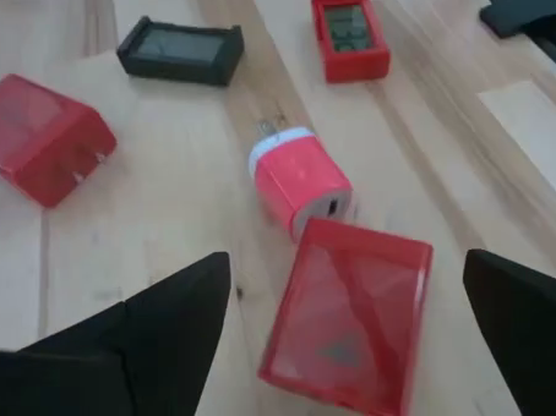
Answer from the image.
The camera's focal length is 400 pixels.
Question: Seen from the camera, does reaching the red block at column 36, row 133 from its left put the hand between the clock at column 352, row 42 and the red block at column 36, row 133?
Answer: No.

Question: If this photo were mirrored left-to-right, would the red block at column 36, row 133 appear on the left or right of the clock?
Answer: Right.

